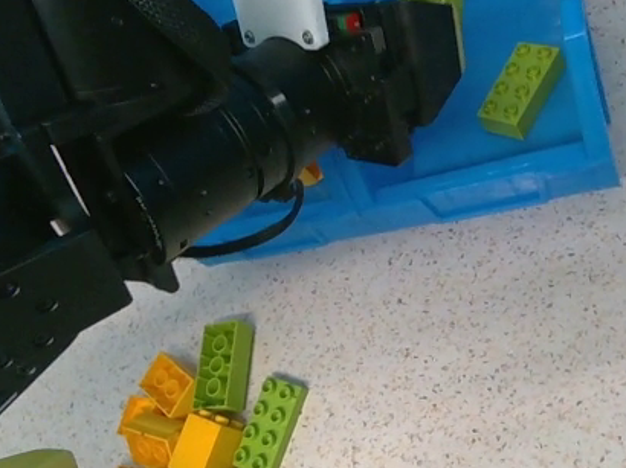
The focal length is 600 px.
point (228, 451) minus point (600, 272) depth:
6.9 centimeters
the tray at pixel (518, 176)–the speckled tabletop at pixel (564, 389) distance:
12.1 centimeters
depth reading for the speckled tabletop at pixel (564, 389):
31.4 centimeters
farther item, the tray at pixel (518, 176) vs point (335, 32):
the tray at pixel (518, 176)
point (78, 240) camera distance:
19.3 centimeters
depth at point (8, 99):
18.1 centimeters
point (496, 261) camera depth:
37.0 centimeters
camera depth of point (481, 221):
38.9 centimeters
